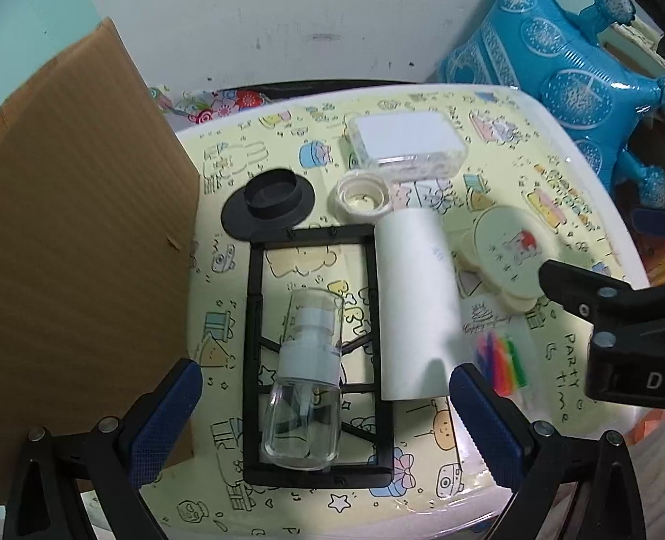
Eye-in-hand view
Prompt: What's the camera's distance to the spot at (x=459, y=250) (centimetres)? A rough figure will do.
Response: 20 cm

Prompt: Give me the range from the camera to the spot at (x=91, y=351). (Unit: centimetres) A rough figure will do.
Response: 10 cm

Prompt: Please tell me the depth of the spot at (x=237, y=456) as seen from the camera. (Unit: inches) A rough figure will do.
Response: 6 in

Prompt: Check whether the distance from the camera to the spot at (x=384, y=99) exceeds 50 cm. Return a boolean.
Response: false

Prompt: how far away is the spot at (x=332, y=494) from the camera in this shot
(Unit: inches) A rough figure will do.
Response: 6 in

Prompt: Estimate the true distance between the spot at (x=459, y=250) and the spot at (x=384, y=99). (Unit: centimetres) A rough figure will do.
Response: 18 cm

